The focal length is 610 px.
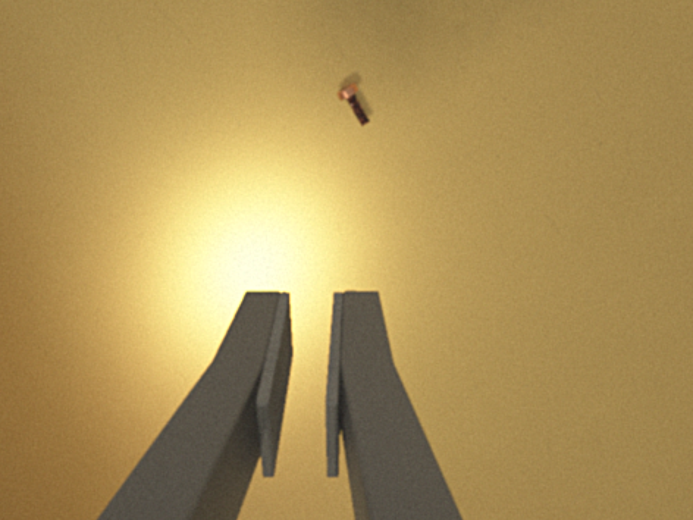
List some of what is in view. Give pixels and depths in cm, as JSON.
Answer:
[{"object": "bolt", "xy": [354, 103], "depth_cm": 32.7}]

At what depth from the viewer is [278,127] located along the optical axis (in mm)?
342

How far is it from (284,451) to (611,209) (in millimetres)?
281

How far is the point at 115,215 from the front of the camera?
37.1cm

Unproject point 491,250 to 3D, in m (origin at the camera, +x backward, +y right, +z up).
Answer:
(-0.371, 0.088, 0.006)

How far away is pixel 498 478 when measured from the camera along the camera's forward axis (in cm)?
45.4

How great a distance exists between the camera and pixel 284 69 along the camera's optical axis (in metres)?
0.33

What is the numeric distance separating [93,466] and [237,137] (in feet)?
0.94

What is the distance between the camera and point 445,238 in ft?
1.21

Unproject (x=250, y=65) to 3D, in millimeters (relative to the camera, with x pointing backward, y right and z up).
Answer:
(-328, -52, 105)

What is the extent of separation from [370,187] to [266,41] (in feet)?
0.32

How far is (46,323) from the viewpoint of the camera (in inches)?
16.08

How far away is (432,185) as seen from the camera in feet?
1.16

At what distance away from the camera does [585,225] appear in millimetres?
361
